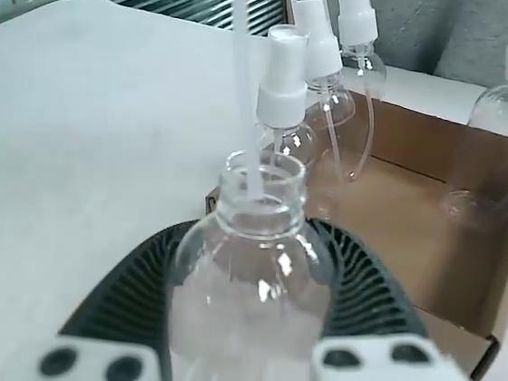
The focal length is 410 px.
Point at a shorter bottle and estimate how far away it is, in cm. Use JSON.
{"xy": [284, 131], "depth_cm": 18.6}
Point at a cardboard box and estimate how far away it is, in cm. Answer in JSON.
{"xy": [457, 274], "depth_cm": 24.9}
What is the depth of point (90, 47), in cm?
51.9
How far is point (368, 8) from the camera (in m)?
0.244
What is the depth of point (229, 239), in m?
0.104
